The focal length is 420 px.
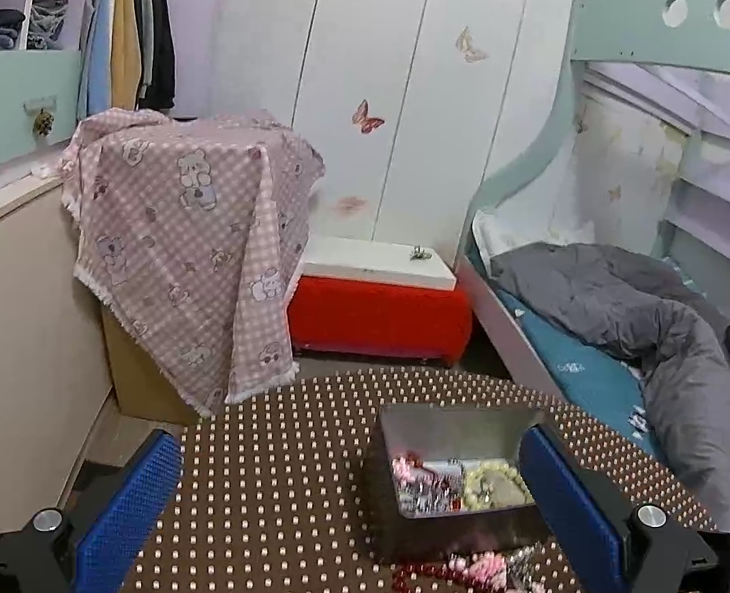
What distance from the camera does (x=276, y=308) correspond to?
3.007 ft

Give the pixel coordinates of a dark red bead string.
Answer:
[427,587]

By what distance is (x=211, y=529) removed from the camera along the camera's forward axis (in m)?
0.24

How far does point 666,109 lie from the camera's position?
1501 millimetres

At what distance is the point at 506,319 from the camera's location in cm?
132.4

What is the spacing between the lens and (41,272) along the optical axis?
67.8cm

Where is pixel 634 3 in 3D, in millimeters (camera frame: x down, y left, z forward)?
(-1008, -929, 946)

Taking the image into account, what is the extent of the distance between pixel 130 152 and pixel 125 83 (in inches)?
12.70

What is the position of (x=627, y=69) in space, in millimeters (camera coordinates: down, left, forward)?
(-1009, -1164, 1394)

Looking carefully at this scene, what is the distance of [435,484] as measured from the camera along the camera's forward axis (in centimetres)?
30.4

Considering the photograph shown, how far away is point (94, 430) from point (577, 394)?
4.273 feet

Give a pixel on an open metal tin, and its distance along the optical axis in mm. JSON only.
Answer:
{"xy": [448, 430], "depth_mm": 307}

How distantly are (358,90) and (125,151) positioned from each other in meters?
0.94

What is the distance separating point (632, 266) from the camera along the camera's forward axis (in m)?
1.42

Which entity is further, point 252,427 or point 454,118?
point 454,118

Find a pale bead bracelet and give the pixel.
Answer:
(492, 484)

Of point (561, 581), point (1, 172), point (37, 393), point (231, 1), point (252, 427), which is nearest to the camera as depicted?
point (561, 581)

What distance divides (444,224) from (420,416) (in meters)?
1.52

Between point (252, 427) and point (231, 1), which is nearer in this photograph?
point (252, 427)

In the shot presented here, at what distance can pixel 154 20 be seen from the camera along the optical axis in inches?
38.81
